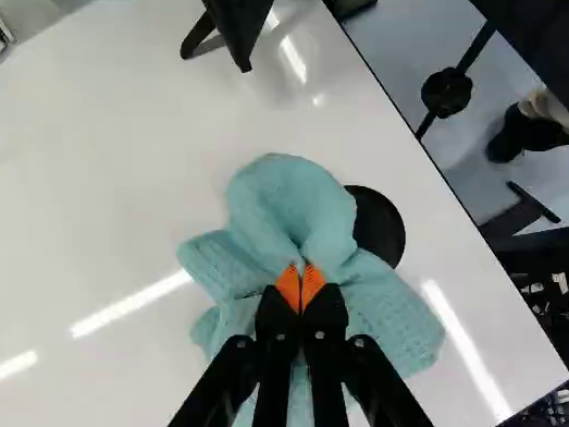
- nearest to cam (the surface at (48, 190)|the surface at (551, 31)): the surface at (551, 31)
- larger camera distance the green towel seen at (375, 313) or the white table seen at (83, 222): the white table
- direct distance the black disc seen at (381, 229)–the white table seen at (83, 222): 276 millimetres
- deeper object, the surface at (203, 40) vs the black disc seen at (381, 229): the surface at (203, 40)
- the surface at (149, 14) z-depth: 298 millimetres
